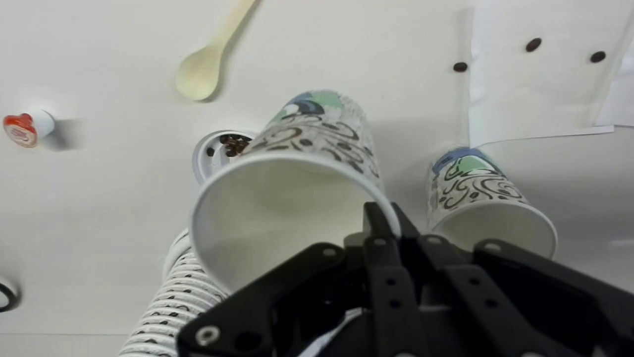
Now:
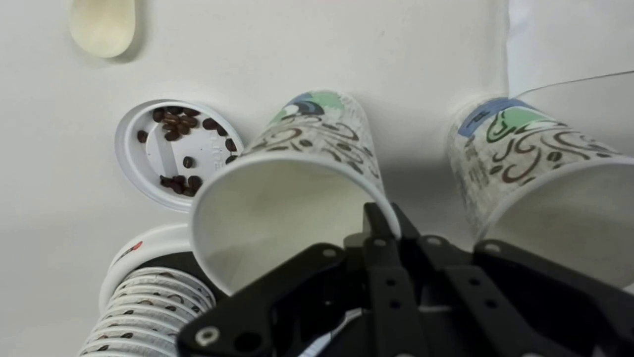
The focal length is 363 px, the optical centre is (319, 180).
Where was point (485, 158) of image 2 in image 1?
[440, 191]
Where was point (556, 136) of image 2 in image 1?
[483, 181]
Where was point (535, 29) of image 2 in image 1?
[489, 102]
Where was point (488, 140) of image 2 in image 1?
[445, 178]
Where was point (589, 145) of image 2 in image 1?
[499, 190]
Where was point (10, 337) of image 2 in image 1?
[86, 291]
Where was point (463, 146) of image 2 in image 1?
[432, 180]
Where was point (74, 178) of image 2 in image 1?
[157, 176]
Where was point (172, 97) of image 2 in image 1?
[235, 129]
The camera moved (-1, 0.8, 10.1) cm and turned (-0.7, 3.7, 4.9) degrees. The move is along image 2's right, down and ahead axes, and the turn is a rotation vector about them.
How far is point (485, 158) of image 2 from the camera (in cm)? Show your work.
In image 1: (440, 191)
Lens distortion: small
With the camera's turn undone = (440, 191) rotated by (0.7, -3.7, -4.9) degrees = (415, 177)
Disparity in x = 415 - 485 = -70 px
Pixels from centre = 415 - 319 = 96 px
Depth = (focal length × move right - pixels from centre × move ahead) / disparity = (363 × (-1) - 96 × 10.1) / (-70) = (-363 - 969.6) / (-70) = -1332.6 / (-70) = 19.0 cm
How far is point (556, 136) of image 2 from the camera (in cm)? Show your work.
In image 1: (483, 181)
Lens distortion: small
With the camera's turn undone = (483, 181) rotated by (0.7, -3.7, -4.9) degrees = (455, 164)
Disparity in x = 455 - 556 = -101 px
Pixels from centre = 455 - 319 = 136 px
Depth = (focal length × move right - pixels from centre × move ahead) / disparity = (363 × (-1) - 136 × 10.1) / (-101) = (-363 - 1373.6) / (-101) = -1736.6 / (-101) = 17.2 cm
